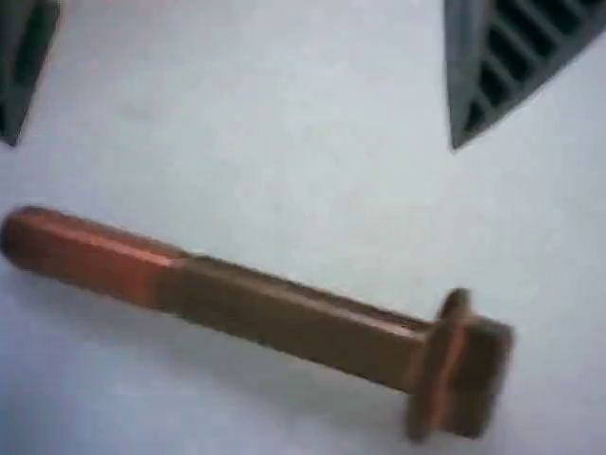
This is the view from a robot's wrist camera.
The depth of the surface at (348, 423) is 0.231m.
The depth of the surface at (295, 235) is 0.185m.
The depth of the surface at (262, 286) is 0.169m.
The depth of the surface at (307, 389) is 0.225m.
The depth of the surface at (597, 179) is 0.138m.
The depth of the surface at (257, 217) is 0.185m.
